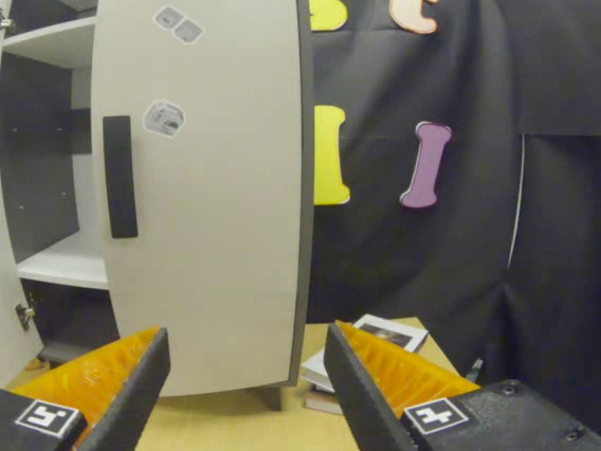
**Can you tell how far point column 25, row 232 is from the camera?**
Roughly 49.1 cm.

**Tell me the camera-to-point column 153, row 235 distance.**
Roughly 39.7 cm.

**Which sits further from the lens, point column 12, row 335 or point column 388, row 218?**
Point column 388, row 218.

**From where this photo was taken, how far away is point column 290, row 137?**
Roughly 42.4 cm.

